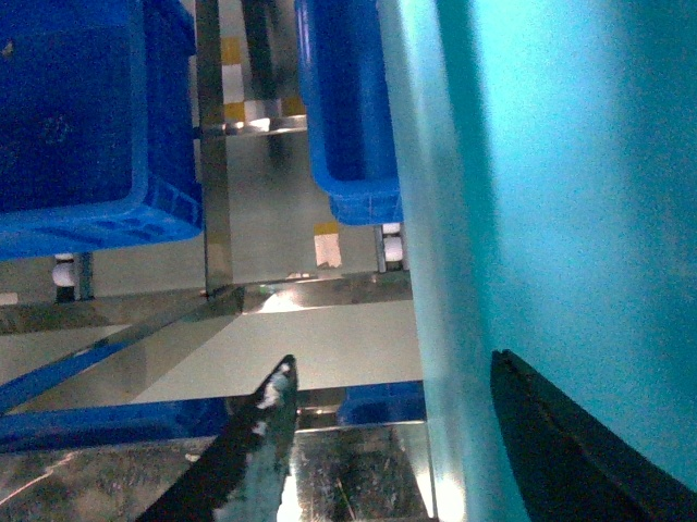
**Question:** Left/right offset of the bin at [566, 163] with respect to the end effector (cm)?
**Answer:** I'd say 6.8 cm right.

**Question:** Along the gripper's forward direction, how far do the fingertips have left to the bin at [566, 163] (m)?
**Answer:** About 0.080 m along the axis.

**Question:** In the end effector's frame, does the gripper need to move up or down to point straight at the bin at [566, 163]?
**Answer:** Move the gripper up.

